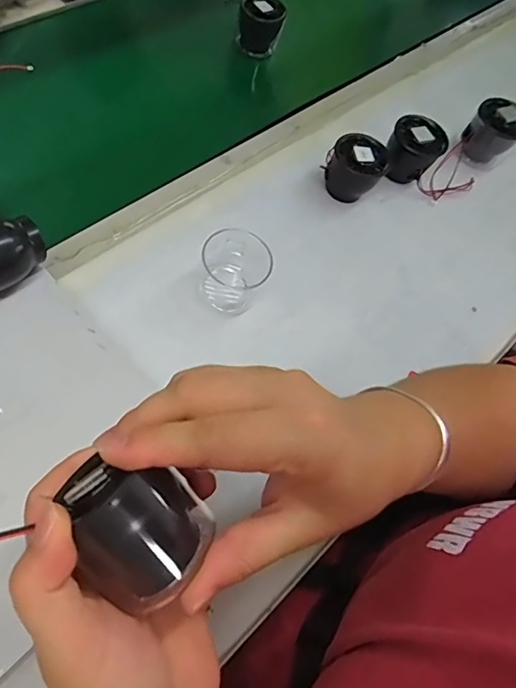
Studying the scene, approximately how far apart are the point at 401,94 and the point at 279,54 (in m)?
0.654

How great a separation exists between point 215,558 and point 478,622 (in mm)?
133

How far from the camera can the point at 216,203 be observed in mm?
496

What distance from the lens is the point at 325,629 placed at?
1.203ft

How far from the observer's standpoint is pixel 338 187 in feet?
1.714

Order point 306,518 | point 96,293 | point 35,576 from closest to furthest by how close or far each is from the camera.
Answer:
point 35,576 → point 306,518 → point 96,293

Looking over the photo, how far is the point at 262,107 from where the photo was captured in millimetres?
688

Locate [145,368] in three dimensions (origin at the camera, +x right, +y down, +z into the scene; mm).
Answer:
(-98, 20, 428)

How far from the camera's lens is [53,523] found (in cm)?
19.1

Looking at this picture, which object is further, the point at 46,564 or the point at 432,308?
the point at 432,308

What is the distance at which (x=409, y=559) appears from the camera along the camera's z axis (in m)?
0.308

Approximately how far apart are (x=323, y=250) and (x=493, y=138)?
25.2 centimetres

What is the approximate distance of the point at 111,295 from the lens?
431mm

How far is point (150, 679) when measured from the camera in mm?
197

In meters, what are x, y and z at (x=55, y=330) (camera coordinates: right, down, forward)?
(-0.159, -0.011, 0.380)

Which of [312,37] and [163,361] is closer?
[163,361]

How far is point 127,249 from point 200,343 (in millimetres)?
109

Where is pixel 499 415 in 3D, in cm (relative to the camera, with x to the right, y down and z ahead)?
(14.3, 4.2, 32.9)

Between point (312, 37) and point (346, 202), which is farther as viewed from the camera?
point (312, 37)

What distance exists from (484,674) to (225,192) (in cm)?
41.8

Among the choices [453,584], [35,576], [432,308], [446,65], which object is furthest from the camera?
[446,65]

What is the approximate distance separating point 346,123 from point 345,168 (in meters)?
0.173

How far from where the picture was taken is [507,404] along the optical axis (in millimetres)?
344
